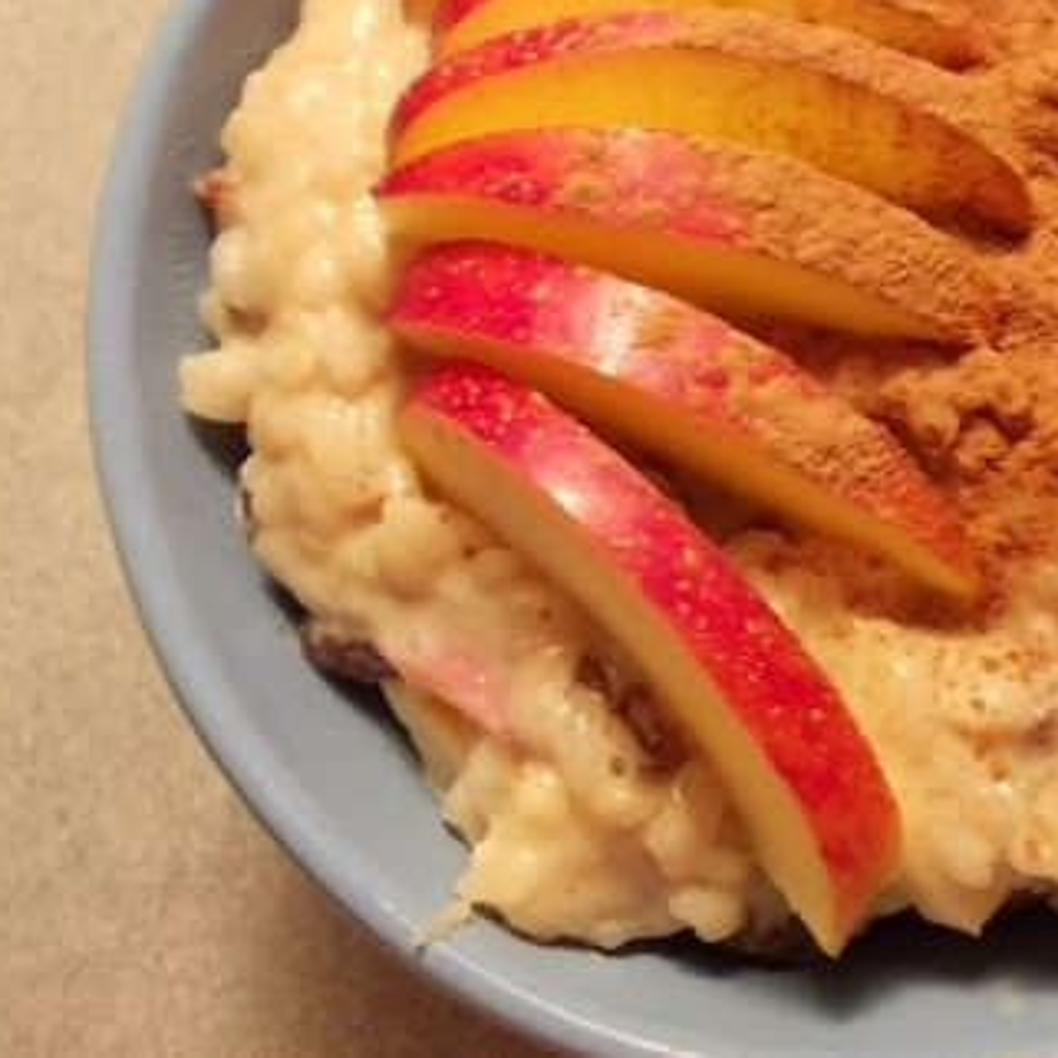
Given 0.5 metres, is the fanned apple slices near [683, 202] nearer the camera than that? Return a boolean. True
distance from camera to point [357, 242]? 0.292 metres
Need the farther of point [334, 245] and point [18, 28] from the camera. Point [18, 28]
